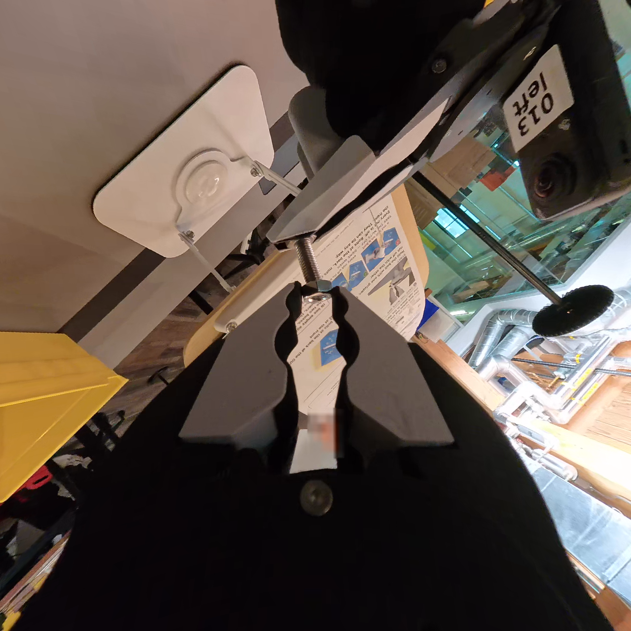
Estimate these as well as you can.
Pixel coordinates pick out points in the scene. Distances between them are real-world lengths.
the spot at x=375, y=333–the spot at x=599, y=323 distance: 3521 millimetres
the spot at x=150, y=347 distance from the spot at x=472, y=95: 2587 millimetres
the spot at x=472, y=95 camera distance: 122 millimetres
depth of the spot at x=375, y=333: 98 millimetres
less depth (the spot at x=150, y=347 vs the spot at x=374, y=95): the spot at x=374, y=95
